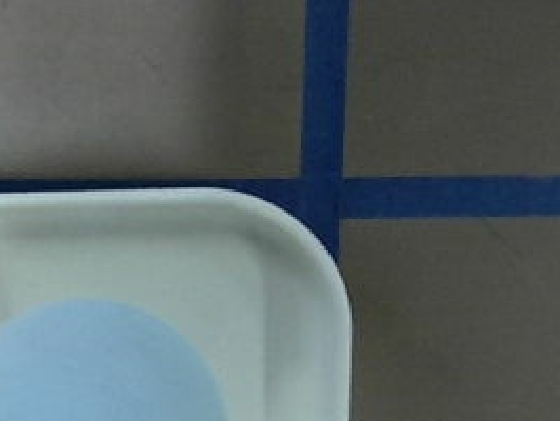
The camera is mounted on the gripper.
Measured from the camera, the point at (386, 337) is 0.243 m away.
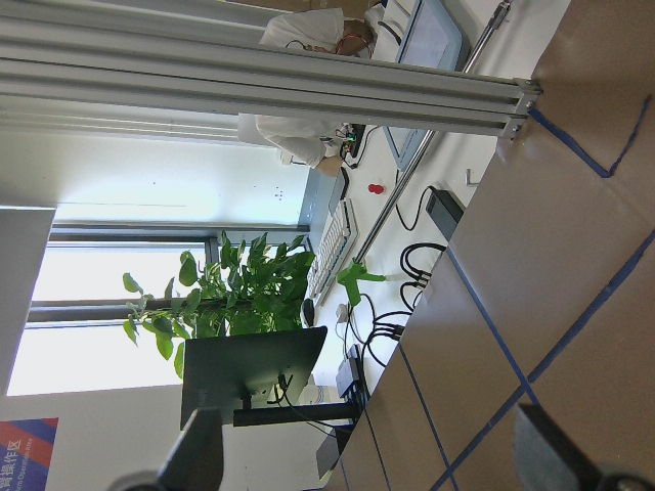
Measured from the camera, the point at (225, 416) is 1.278 m away.
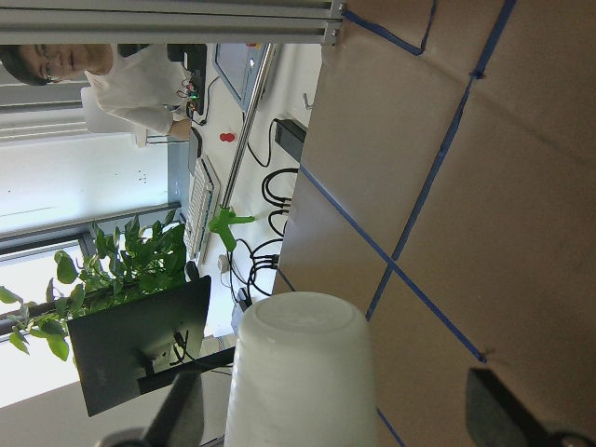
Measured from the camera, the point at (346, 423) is 0.176 m away.
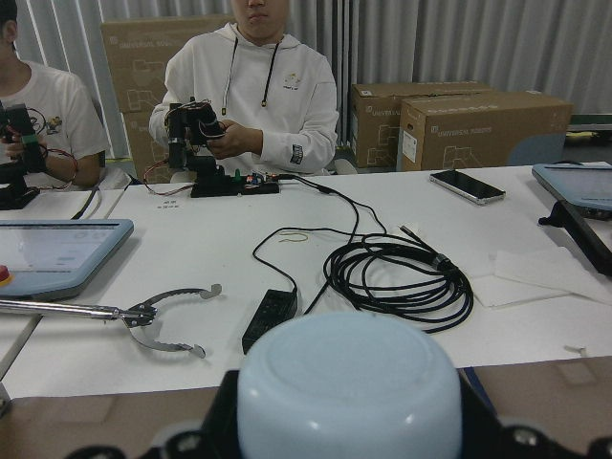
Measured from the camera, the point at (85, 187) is 1.297 m away.
